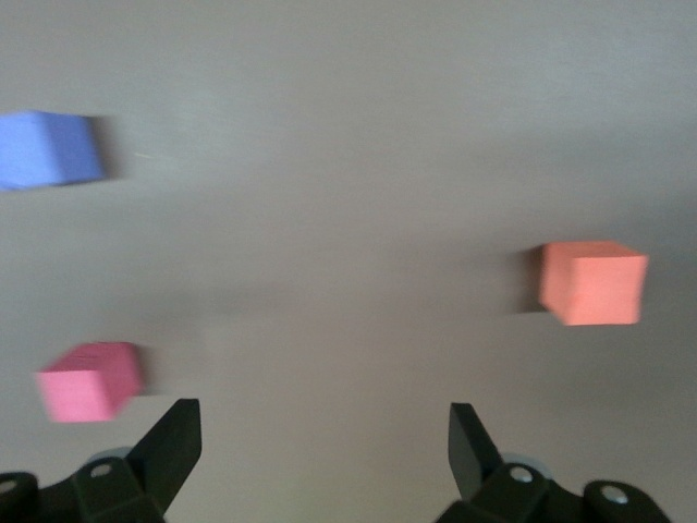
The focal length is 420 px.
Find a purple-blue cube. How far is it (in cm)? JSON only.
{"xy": [47, 147], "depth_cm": 35.0}
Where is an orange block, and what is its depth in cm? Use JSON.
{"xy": [591, 286], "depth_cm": 36.0}
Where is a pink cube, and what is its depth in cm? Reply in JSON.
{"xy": [93, 380], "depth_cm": 41.3}
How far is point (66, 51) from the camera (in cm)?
38.0
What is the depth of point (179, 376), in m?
0.475
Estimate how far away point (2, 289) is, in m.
0.455
